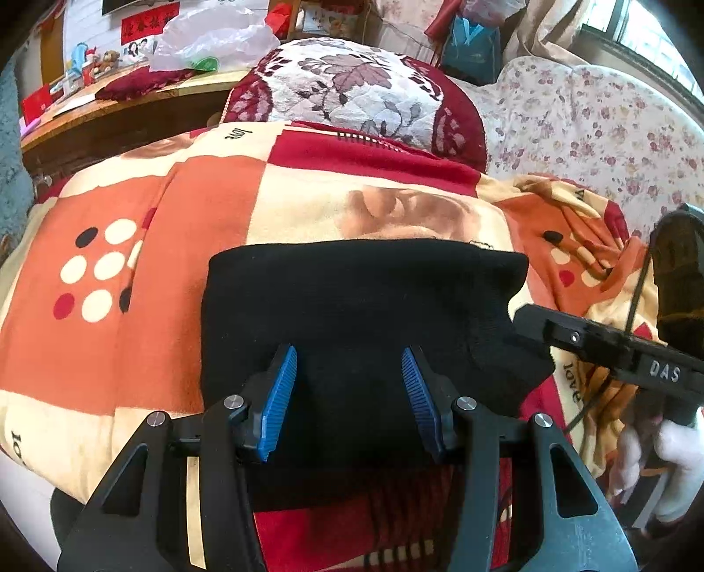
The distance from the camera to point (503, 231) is 31.7 cm.
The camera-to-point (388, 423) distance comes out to 12.4 cm.
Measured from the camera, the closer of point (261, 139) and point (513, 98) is point (261, 139).
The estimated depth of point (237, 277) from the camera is 14.0 cm.
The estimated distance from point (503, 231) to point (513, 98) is 55.6 cm.
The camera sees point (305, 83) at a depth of 36.5 cm.
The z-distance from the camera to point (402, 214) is 26.6 cm.
